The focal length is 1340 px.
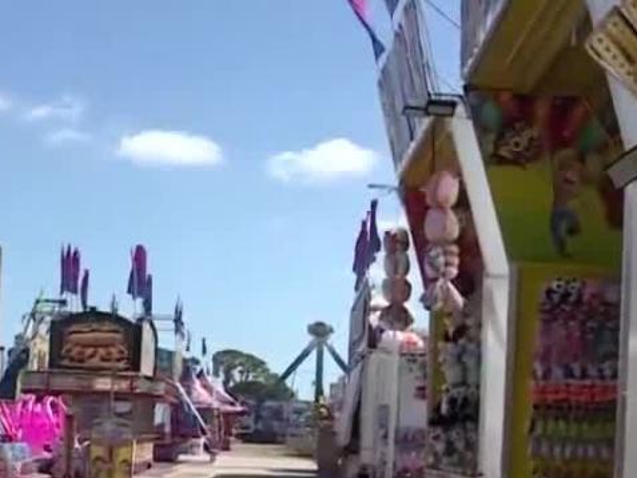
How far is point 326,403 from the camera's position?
49987 mm

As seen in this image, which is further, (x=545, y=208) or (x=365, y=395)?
(x=365, y=395)

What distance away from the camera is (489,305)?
1401 centimetres

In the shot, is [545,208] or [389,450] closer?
[545,208]

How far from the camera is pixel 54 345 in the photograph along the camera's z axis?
35.6 metres

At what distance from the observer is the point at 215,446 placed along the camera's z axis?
172 feet

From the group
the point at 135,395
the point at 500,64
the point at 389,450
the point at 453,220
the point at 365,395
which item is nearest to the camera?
the point at 500,64

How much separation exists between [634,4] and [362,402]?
2199 cm

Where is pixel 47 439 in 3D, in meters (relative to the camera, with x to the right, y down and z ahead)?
(-4.63, 3.44, 22.55)

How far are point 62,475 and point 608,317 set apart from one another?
11460mm

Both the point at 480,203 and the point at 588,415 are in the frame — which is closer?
the point at 588,415

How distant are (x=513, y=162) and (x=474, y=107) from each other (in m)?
0.61

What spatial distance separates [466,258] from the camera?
15.6m

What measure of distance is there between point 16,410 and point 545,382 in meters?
12.9

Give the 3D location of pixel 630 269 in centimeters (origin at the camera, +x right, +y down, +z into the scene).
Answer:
(202, 20, 897)

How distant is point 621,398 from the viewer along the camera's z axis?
8.93 meters

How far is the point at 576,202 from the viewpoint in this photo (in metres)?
12.4

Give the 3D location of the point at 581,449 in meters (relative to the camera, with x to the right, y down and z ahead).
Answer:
(2.36, 1.90, 12.31)

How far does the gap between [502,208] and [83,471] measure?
1117cm

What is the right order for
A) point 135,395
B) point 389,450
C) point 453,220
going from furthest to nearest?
point 135,395
point 389,450
point 453,220

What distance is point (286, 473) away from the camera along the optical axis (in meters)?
34.5

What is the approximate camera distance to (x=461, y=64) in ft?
43.2

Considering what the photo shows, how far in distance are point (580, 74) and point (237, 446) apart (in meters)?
54.5
